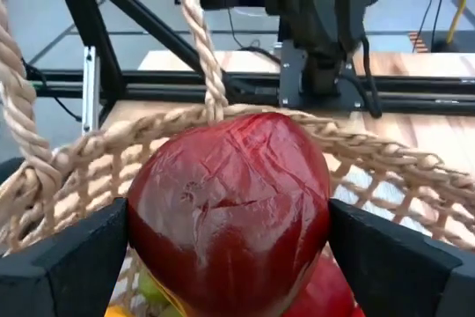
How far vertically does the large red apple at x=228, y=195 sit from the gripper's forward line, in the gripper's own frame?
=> 1.6cm up.
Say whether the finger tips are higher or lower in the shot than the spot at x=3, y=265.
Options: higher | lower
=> higher
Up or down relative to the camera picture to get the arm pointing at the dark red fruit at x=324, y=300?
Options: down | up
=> down
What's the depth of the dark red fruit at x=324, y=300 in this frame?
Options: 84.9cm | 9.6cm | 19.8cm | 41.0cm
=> 19.8cm
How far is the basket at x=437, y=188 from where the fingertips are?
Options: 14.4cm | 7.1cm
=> 14.4cm
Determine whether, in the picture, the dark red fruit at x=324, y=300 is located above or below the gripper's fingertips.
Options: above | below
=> below
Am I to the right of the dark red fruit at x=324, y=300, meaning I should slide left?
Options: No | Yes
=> No
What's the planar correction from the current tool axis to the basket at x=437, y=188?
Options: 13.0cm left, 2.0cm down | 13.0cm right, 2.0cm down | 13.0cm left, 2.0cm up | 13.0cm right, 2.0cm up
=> 13.0cm right, 2.0cm down
